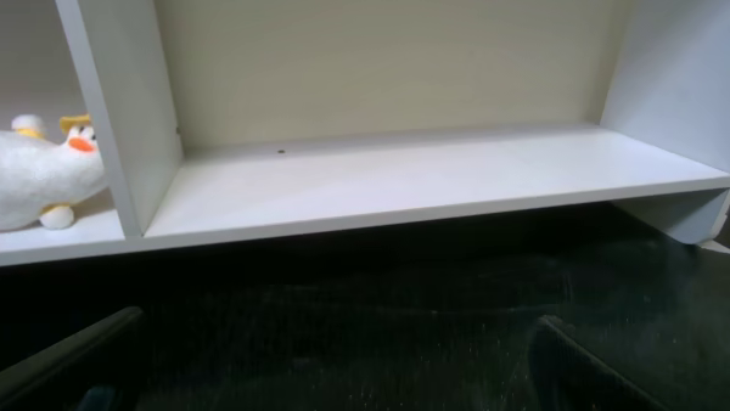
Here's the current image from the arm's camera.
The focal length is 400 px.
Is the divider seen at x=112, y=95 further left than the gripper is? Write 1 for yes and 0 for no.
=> 1
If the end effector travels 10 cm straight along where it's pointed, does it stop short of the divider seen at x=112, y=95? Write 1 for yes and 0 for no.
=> 1
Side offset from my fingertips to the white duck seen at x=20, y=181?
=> 23.4 cm to the left.
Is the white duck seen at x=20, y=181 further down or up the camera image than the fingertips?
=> Up.
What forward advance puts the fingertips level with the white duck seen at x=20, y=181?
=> 17.8 cm.
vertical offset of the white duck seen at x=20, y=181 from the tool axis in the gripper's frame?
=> 5.2 cm down.
